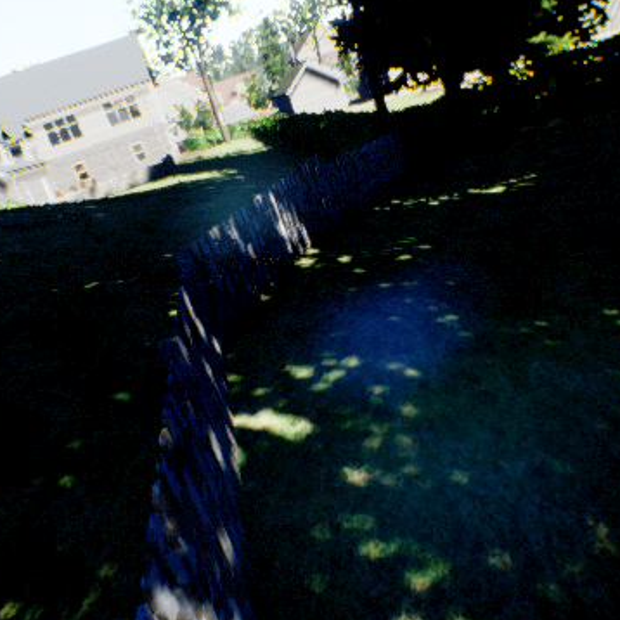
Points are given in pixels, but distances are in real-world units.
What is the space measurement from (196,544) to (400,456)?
2004 mm

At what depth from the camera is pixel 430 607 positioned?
3.04 meters

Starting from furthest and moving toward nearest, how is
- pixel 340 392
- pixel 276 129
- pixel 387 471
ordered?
1. pixel 276 129
2. pixel 340 392
3. pixel 387 471

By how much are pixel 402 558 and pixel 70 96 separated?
1931 inches

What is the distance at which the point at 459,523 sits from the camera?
3.46 m

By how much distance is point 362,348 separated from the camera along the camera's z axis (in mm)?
5542

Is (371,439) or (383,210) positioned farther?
(383,210)

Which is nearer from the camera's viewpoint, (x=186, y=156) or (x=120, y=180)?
(x=120, y=180)

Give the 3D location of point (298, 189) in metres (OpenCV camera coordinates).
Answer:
(-0.19, -2.05, 9.17)

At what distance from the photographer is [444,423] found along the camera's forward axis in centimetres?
432

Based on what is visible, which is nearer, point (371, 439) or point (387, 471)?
point (387, 471)

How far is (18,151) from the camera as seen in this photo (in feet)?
134

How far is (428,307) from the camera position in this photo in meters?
6.14

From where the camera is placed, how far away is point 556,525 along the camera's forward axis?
3419mm

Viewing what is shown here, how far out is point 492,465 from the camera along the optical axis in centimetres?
386

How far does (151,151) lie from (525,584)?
1870 inches

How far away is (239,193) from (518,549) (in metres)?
21.0

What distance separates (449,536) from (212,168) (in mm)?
34725

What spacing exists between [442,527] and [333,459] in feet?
3.22

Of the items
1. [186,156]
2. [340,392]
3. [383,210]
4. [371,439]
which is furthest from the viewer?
[186,156]

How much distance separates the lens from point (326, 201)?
10.2 metres

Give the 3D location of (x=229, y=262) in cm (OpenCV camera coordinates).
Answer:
(-100, -61, 684)

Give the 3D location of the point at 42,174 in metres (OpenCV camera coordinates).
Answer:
(-21.15, -10.84, 42.88)
